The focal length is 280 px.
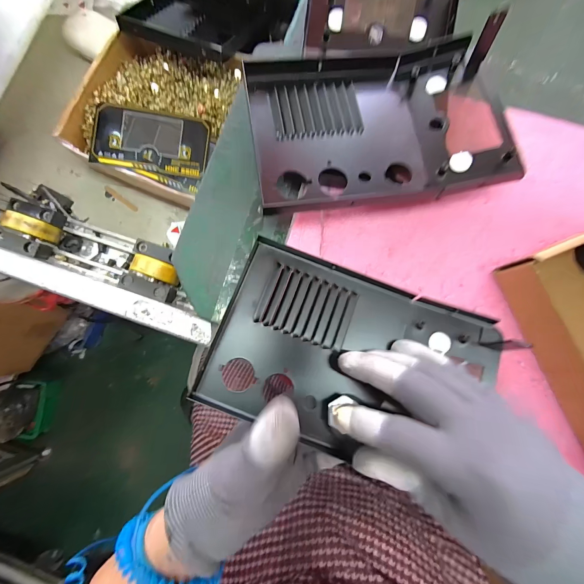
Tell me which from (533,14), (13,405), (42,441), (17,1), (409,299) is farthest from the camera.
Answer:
(42,441)

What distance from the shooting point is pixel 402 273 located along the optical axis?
226 millimetres

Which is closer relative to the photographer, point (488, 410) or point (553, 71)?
point (488, 410)

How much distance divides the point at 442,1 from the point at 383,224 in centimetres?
21.1

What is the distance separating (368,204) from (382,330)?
10.4cm

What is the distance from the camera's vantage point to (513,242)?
0.754 feet

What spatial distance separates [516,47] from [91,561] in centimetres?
56.9

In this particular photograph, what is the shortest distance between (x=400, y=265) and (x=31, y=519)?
4.022 ft

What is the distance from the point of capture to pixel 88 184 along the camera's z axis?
0.35 metres

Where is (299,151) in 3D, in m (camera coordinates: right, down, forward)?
(0.006, -0.109, 0.217)

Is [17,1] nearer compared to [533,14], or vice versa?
[533,14]

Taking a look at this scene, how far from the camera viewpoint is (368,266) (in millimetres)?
227

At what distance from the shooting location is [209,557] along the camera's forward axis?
0.18 m

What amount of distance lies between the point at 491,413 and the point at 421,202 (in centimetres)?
16.3

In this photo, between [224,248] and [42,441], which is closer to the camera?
[224,248]

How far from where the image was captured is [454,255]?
22.7cm

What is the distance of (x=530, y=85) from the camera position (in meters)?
0.26

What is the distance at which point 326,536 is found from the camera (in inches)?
10.72

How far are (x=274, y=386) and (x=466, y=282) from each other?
0.570 feet

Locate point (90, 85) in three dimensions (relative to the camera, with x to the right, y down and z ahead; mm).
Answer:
(-227, -232, 314)

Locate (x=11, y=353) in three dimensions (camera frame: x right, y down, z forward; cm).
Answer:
(-77.4, 16.9, 76.9)

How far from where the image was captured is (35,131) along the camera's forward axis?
366 millimetres

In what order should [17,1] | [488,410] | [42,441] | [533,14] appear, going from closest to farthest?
1. [488,410]
2. [533,14]
3. [17,1]
4. [42,441]
